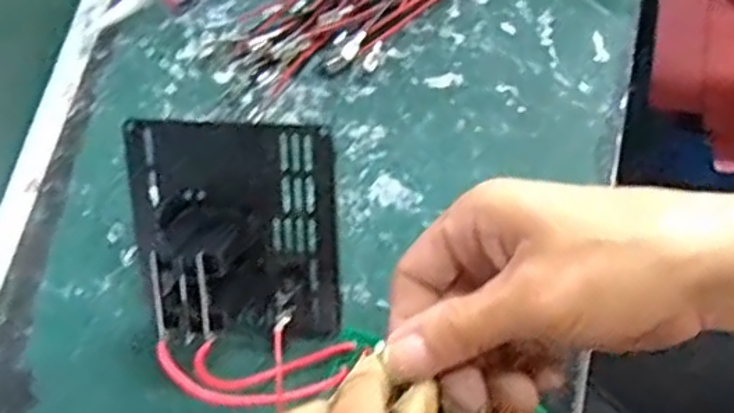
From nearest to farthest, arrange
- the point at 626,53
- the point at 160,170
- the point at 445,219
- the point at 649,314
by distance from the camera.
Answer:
the point at 649,314
the point at 445,219
the point at 160,170
the point at 626,53

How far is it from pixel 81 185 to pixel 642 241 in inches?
10.72

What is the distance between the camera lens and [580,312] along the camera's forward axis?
25.0 centimetres

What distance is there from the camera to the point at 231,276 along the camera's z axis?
341 mm

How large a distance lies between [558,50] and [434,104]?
69mm

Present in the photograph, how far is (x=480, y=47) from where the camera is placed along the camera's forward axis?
1.267 feet

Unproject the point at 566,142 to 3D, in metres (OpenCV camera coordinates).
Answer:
(0.096, -0.031, 0.366)

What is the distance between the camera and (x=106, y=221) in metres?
0.388

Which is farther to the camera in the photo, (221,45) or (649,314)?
(221,45)

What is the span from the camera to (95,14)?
421mm

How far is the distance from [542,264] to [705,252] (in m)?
0.054

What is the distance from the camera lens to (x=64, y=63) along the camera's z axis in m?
0.418

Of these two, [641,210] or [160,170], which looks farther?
[160,170]

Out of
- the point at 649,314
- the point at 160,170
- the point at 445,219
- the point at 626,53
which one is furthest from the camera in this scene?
the point at 626,53

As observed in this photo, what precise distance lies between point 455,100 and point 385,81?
0.036 meters

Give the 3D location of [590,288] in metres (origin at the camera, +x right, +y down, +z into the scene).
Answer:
(0.072, 0.027, 0.248)

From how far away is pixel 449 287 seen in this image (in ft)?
0.954

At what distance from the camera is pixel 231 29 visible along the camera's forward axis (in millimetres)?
401

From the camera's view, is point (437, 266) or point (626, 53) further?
point (626, 53)

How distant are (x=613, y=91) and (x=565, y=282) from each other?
6.17 inches

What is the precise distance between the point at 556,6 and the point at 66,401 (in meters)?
0.297

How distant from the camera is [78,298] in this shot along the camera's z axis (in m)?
0.378

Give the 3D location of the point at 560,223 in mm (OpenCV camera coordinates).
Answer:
(66, 6, 260)
